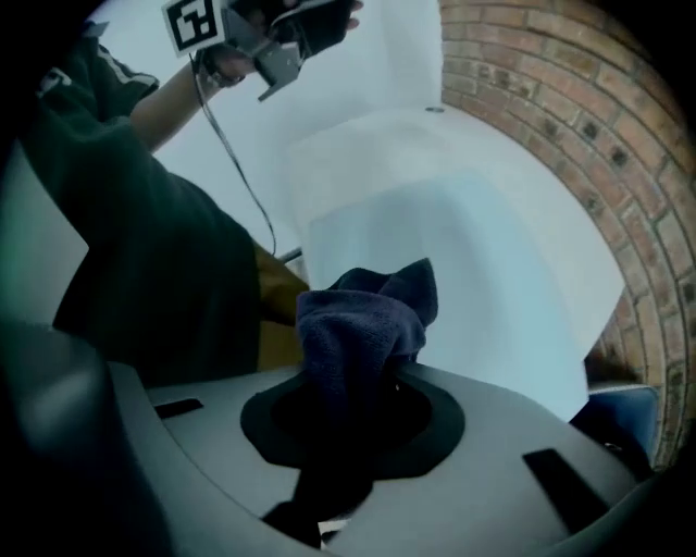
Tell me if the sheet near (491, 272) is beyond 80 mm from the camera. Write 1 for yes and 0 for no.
1
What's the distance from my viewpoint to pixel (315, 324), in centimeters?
8 cm
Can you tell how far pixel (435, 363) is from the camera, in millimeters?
157 mm
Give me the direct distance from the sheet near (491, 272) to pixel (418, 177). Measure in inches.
8 in
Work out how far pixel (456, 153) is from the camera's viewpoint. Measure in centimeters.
27 cm
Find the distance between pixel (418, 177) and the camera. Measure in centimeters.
26 cm
